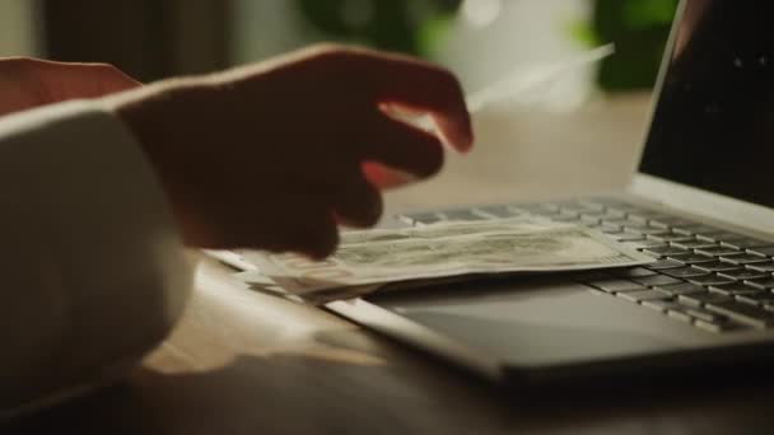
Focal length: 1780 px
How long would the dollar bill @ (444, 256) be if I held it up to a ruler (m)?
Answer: 0.145 m
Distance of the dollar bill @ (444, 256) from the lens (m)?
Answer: 0.636 m
